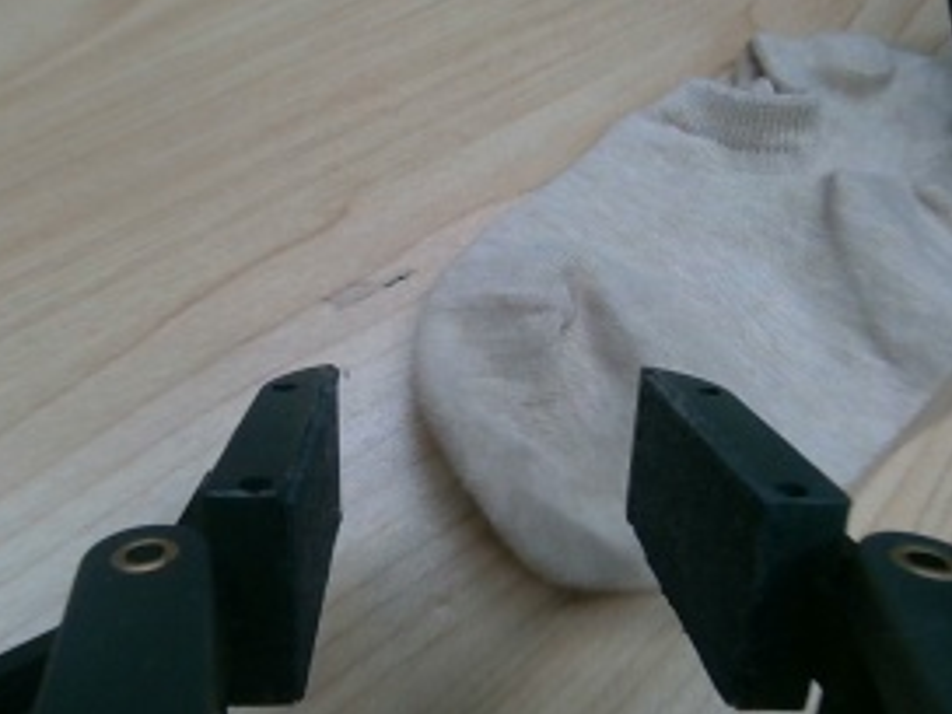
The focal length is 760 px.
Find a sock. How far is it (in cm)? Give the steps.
Location: (785, 243)
Opposite edges: (613, 132), (874, 456)
Size in pixels = sqrt((874 - 613)**2 + (456 - 132)**2) = 416 px
Real size ~ 9.0 cm
Depth = focal length * real size / size in pixels = 760 * 9.0 / 416 = 16.4 cm
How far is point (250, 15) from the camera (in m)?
0.193
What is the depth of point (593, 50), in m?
0.193
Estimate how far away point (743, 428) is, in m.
0.081
